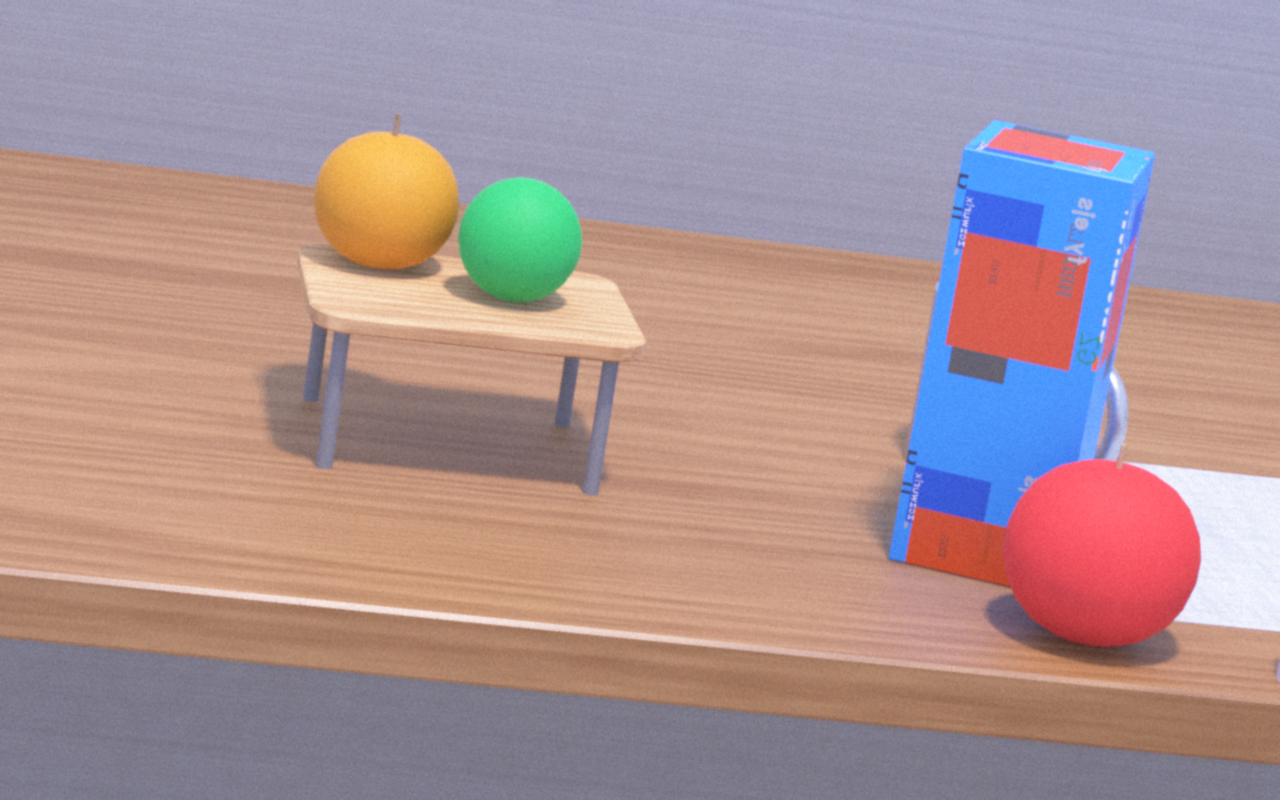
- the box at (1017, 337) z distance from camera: 1.51 meters.
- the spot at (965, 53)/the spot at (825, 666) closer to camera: The spot at (825, 666).
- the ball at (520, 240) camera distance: 1.55 meters.
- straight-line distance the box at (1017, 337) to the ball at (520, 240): 0.23 meters.
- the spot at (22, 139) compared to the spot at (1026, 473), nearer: The spot at (1026, 473).
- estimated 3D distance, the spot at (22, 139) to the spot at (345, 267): 0.50 meters.
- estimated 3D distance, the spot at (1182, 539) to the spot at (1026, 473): 0.10 meters.
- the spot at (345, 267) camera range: 1.60 meters.
